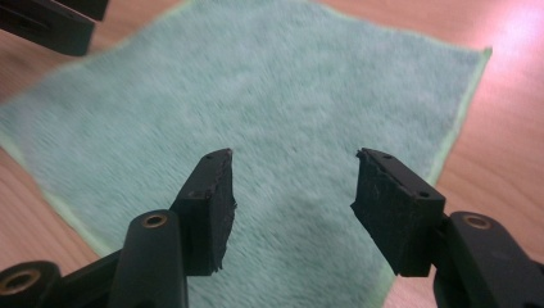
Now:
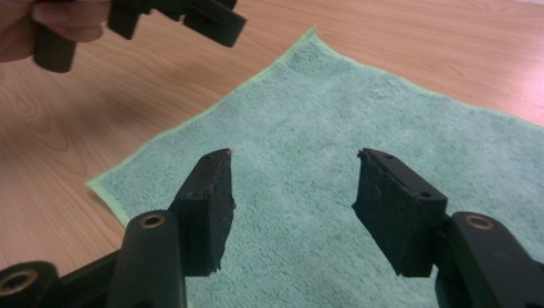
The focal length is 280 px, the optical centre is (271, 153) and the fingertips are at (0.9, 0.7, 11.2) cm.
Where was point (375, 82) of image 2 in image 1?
[296, 9]
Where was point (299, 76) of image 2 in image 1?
[220, 7]
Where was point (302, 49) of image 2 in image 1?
out of view
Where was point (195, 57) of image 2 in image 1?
out of view
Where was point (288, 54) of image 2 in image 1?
out of view
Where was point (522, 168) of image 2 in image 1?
[424, 80]
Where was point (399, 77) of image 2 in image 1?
[321, 4]
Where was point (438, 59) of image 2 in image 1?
out of view
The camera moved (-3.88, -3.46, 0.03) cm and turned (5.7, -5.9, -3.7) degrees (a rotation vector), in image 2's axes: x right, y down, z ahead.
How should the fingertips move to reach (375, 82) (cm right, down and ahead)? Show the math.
In image 1: (296, 9)
Lens distortion: small
Without the rotation = (296, 9) rotated by (-5.7, 5.9, 3.7) degrees = (332, 43)
Parallax in x = 332 − 375 = -43 px
Pixels from centre = 332 − 271 = 61 px
Depth = (focal length × move right − pixels from centre × move ahead) ÷ parallax = (280 × (-3.88) − 61 × 0.03) ÷ (-43) = (-1086.4 − 1.83) ÷ (-43) = -1088.23 ÷ (-43) = 25.3 cm
Right of the camera = (x − centre x) × depth ÷ focal length = (375 − 271) × 25.3 ÷ 280 = 9.4 cm
Down from the camera = (y − centre y) × depth ÷ focal length = (82 − 153) × 25.3 ÷ 280 = -6.4 cm
Offset = (right, down, depth) − fingertips = (9.4, -6.4, 25.3) − (0.9, 0.7, 11.2) = (8.5, -7.1, 14.1) cm
Between the fingers? no
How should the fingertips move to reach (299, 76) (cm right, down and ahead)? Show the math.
In image 1: (220, 7)
Lens distortion: small
Without the rotation = (220, 7) rotated by (-5.7, 5.9, 3.7) degrees = (259, 40)
Parallax in x = 259 − 299 = -40 px
Pixels from centre = 259 − 271 = -12 px
Depth = (focal length × move right − pixels from centre × move ahead) ÷ parallax = (280 × (-3.88) − (-12) × 0.03) ÷ (-40) = (-1086.4 − (-0.36)) ÷ (-40) = -1086.04 ÷ (-40) = 27.2 cm
Right of the camera = (x − centre x) × depth ÷ focal length = (299 − 271) × 27.2 ÷ 280 = 2.7 cm
Down from the camera = (y − centre y) × depth ÷ focal length = (76 − 153) × 27.2 ÷ 280 = -7.5 cm
Offset = (right, down, depth) − fingertips = (2.7, -7.5, 27.2) − (0.9, 0.7, 11.2) = (1.8, -8.2, 16.0) cm
Between the fingers? no
